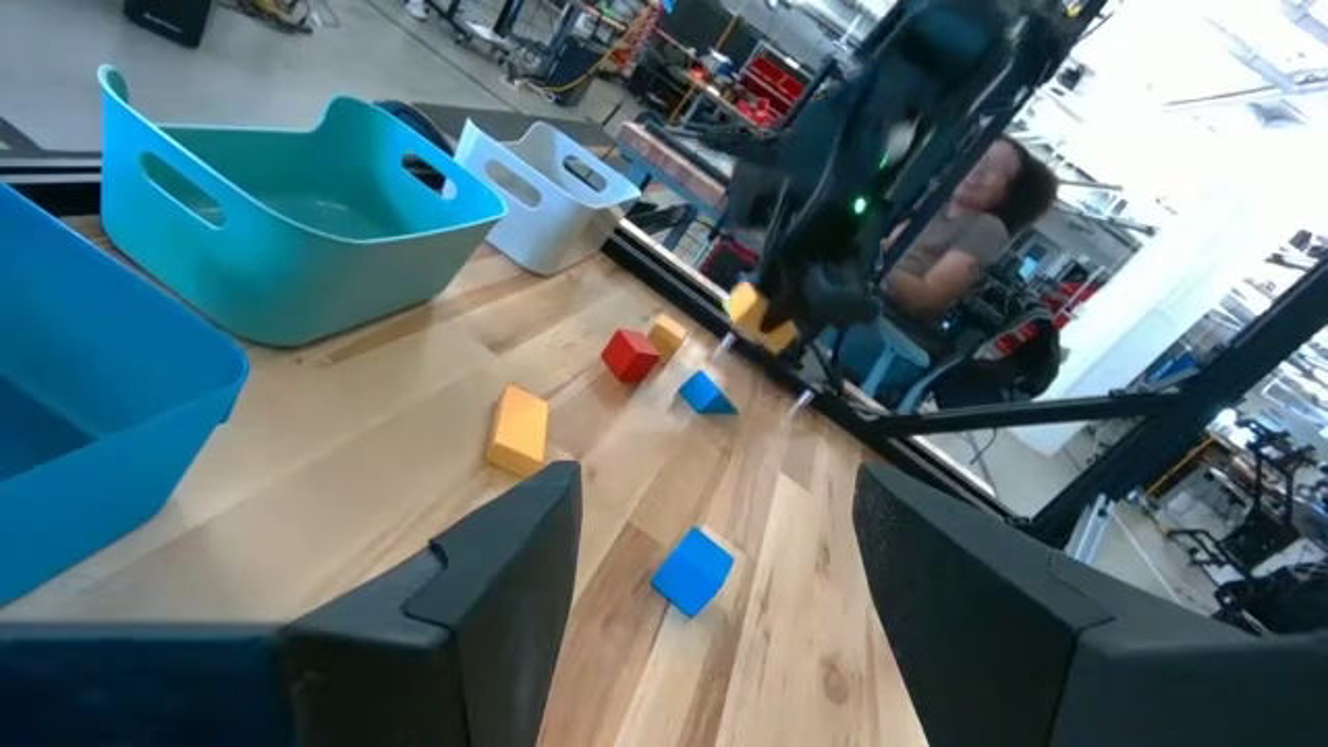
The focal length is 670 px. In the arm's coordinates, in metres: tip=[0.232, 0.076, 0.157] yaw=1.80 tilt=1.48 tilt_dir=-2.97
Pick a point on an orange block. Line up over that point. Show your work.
Orange block: pixel (519, 436)
Going straight down, the gripper lands: below the picture
Gap right in the picture ≈ -0.011 m
Gap up in the picture ≈ 0.235 m
Picture right, in the arm's axes = (cos(yaw), sin(yaw)) = (cos(1.80), sin(1.80)) = (-0.227, 0.974)
Picture up, in the arm's axes = (-sin(yaw), cos(yaw)) = (-0.974, -0.227)
Move = gap right × picture right + gap up × picture up = -0.011 × (-0.227, 0.974) + 0.235 × (-0.974, -0.227) = (-0.226, -0.064) m
New position = tip + move = (0.232, 0.076) + (-0.226, -0.064) = (0.006, 0.012) m
Distance to move = √((-0.226)² + (-0.064)²) = 0.235 m
Lined up before the move (within 0.02 m)? 0.235 ≥ 0.02, so no
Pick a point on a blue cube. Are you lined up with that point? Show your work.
Blue cube: pixel (689, 577)
Going straight down, the gripper lands: below the picture
Gap right in the picture ≈ 0.100 m
Gap up in the picture ≈ 0.185 m
Picture right, in the arm's axes = (cos(yaw), sin(yaw)) = (cos(1.80), sin(1.80)) = (-0.227, 0.974)
Picture up, in the arm's axes = (-sin(yaw), cos(yaw)) = (-0.974, -0.227)
Move = gap right × picture right + gap up × picture up = 0.100 × (-0.227, 0.974) + 0.185 × (-0.974, -0.227) = (-0.203, 0.055) m
New position = tip + move = (0.232, 0.076) + (-0.203, 0.055) = (0.029, 0.131) m
Distance to move = √((-0.203)² + 0.055²) = 0.210 m
Lined up (within 0.02 m)? 0.210 ≥ 0.02, so no
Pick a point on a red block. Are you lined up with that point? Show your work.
Red block: pixel (629, 353)
Going straight down, the gripper lands: below the picture
Gap right in the picture ≈ 0.045 m
Gap up in the picture ≈ 0.396 m
Picture right, in the arm's axes = (cos(yaw), sin(yaw)) = (cos(1.80), sin(1.80)) = (-0.227, 0.974)
Picture up, in the arm's axes = (-sin(yaw), cos(yaw)) = (-0.974, -0.227)
Move = gap right × picture right + gap up × picture up = 0.045 × (-0.227, 0.974) + 0.396 × (-0.974, -0.227) = (-0.396, -0.046) m
New position = tip + move = (0.232, 0.076) + (-0.396, -0.046) = (-0.164, 0.030) m
Distance to move = √((-0.396)² + (-0.046)²) = 0.399 m
Lined up (within 0.02 m)? 0.399 ≥ 0.02, so no
